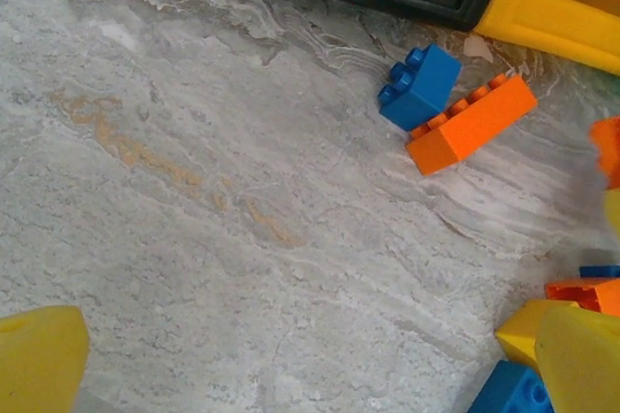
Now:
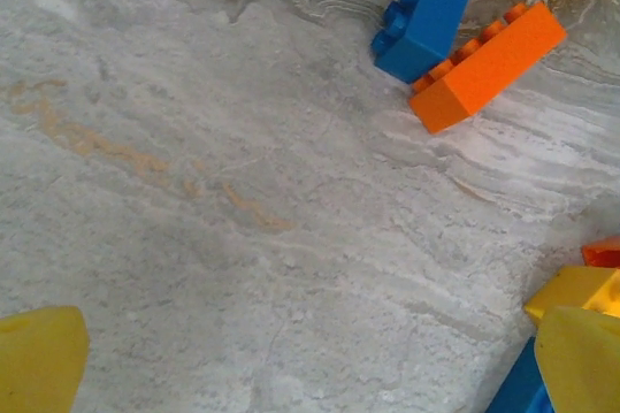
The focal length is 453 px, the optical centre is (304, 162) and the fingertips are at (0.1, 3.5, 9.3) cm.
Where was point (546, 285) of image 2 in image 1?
[514, 314]
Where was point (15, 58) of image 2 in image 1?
[80, 75]
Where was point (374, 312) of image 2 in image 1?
[367, 326]
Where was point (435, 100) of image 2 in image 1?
[430, 146]
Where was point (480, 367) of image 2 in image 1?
[455, 383]
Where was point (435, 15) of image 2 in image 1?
[435, 76]
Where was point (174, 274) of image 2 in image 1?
[198, 276]
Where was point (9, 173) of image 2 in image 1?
[64, 173]
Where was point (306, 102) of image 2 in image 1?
[321, 138]
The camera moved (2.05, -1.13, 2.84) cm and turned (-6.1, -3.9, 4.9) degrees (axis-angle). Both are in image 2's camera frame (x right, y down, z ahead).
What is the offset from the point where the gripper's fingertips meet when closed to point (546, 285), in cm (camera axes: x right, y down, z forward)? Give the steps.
Same point in image 1: (514, 314)
Lens distortion: small
Corrected for the turn = (514, 314) rotated by (6.1, 3.9, -4.9) degrees = (557, 247)
Disparity in y = 247 − 285 = -38 px
Pixels from centre = 247 − 162 = 85 px
Depth = (focal length × move down − pixels from centre × move ahead) ÷ disparity = (453 × (-1.13) − 85 × 2.84) ÷ (-38) = (-511.89 − 241.4) ÷ (-38) = -753.29 ÷ (-38) = 19.8 cm
Right of the camera = (x − centre x) × depth ÷ focal length = (546 − 304) × 19.8 ÷ 453 = 10.6 cm
Down from the camera = (y − centre y) × depth ÷ focal length = (285 − 162) × 19.8 ÷ 453 = 5.4 cm
From the fingertips = (right, down, depth) − fingertips = (10.6, 5.4, 19.8) − (0.1, 3.5, 9.3) = (10.5, 1.9, 10.5) cm
If I closed now, would that point be between the fingertips? no
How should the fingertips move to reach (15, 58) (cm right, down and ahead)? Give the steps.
Same point in image 1: (80, 75)
Lens distortion: small
Corrected for the turn = (80, 75) rotated by (6.1, 3.9, -4.9) degrees = (104, 46)
Disparity in x = 104 − 15 = 89 px
Pixels from centre = 104 − 304 = -200 px
Depth = (focal length × move right − pixels from centre × move ahead) ÷ disparity = (453 × 2.05 − (-200) × 2.84) ÷ 89 = (928.65 − (-568)) ÷ 89 = 1496.65 ÷ 89 = 16.8 cm
Right of the camera ≈ -10.8 cm
Down from the camera ≈ -4.0 cm
From the fingertips = (right, down, depth) − fingertips = (-10.8, -4.0, 16.8) − (0.1, 3.5, 9.3) = (-10.9, -7.5, 7.5) cm
If I closed now, would that point be between the fingertips? no
